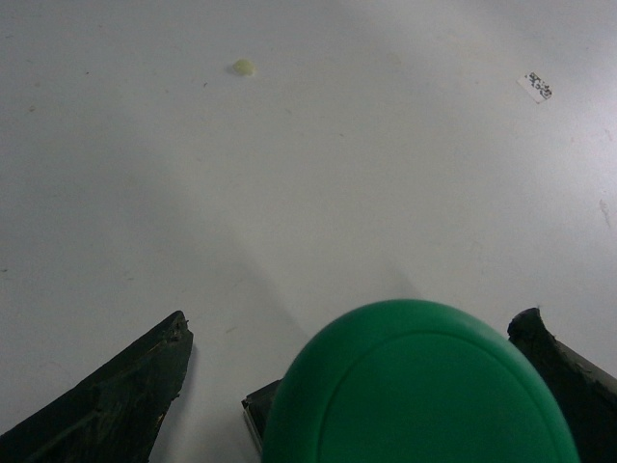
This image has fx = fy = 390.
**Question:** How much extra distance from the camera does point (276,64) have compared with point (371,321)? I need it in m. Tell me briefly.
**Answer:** About 0.105 meters.

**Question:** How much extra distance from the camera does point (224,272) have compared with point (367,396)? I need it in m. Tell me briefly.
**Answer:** About 0.063 meters.

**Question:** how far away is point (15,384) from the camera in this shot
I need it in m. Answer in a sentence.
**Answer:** It's about 0.105 meters away.

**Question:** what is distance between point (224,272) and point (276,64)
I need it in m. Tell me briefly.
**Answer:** ~0.100 meters

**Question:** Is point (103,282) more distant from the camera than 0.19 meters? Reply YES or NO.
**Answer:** NO.

